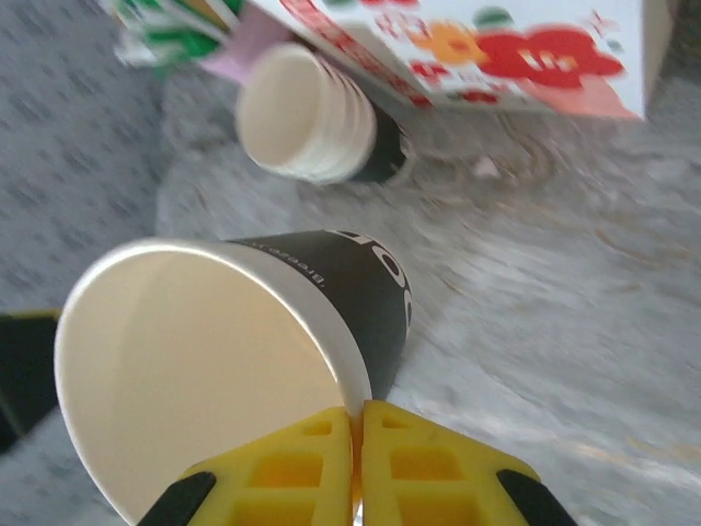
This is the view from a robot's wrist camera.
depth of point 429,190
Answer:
About 16.3 in from the camera.
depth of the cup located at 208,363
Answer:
About 5.7 in from the camera.
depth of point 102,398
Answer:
About 4.9 in from the camera.
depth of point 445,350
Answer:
About 15.9 in from the camera.
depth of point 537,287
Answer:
About 14.1 in from the camera.
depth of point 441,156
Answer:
About 16.1 in from the camera.
